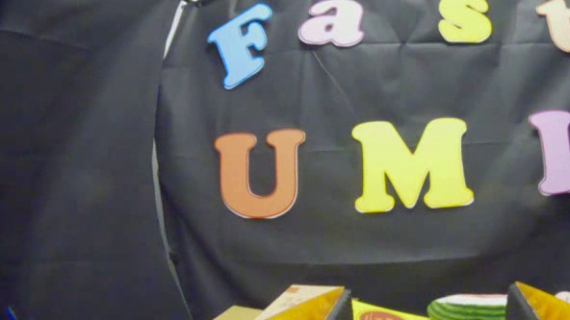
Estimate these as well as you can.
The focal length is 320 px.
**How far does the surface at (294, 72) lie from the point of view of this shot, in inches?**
44.1 in.

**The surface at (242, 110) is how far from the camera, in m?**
1.167 m from the camera.

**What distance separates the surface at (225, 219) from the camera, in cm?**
Around 108.9 cm.

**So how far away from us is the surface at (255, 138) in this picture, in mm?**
It's 1115 mm away.

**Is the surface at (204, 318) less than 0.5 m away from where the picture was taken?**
no

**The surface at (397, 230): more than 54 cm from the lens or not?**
yes

